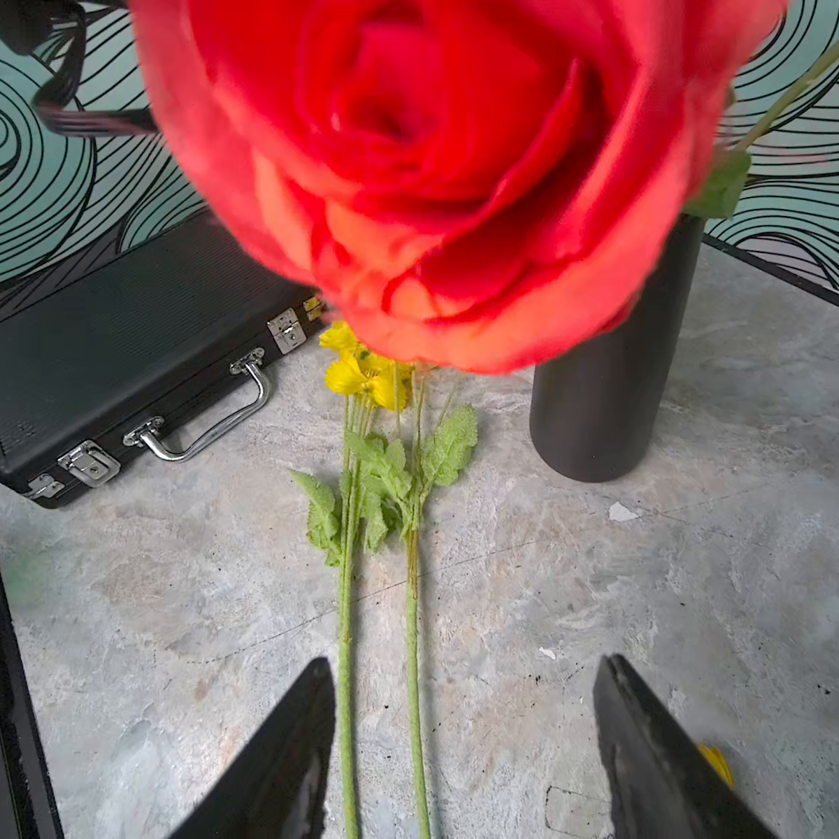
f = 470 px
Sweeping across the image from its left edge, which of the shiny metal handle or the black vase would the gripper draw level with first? the shiny metal handle
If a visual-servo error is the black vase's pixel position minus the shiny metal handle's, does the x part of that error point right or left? right
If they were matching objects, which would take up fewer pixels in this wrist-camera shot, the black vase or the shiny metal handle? the shiny metal handle
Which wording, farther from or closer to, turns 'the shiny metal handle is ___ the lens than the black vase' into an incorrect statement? closer to
